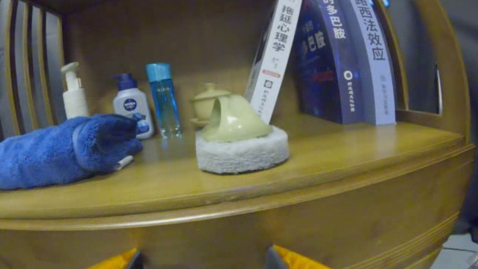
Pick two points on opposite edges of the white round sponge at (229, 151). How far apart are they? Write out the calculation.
Real span ~ 7.1 cm
Edges: (196, 155), (288, 146)
Span in the image = sqrt((288 - 196)**2 + (155 - 146)**2) = 92 px
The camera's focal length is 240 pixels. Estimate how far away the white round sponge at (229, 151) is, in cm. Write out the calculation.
Distance from the camera = focal length * real span / span in the image = 240 * 7.1 / 92 = 18.5 cm
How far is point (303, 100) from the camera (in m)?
0.410
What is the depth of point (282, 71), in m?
0.288
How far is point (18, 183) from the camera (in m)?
0.201
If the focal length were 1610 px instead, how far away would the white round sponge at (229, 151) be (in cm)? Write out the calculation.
Distance from the camera = focal length * real span / span in the image = 1610 * 7.1 / 92 = 124.2 cm
